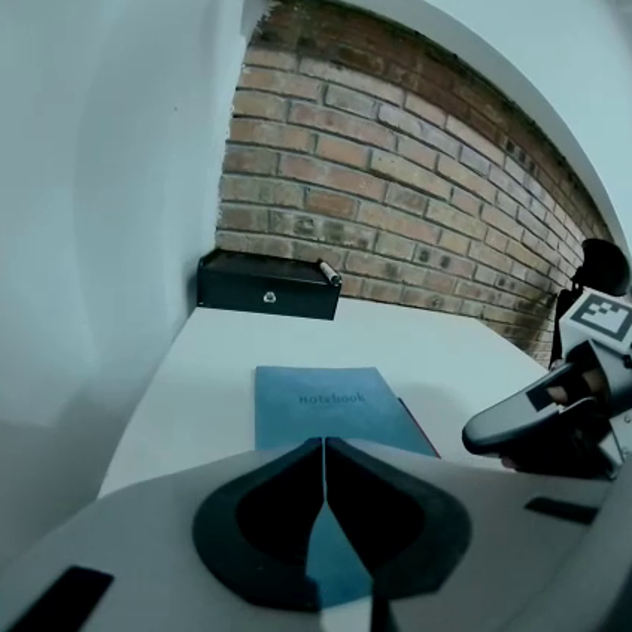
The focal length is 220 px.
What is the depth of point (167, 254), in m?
0.271
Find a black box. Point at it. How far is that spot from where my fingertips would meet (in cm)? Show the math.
Where the fingertips would meet: pixel (334, 431), depth ~ 11.0 cm
Black box: pixel (231, 279), depth ~ 34.1 cm
Ahead = object depth - fingertip depth = 34.1 - 11.0 = 23.1 cm
Right of the fingertips ~ -14.6 cm
Down from the fingertips ~ -13.1 cm
Total distance = sqrt(ahead**2 + right**2 + down**2) = sqrt(23.1**2 + (-14.6)**2 + (-13.1)**2) = 30.3 cm
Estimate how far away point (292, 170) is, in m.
0.401
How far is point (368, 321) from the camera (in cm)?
45.1
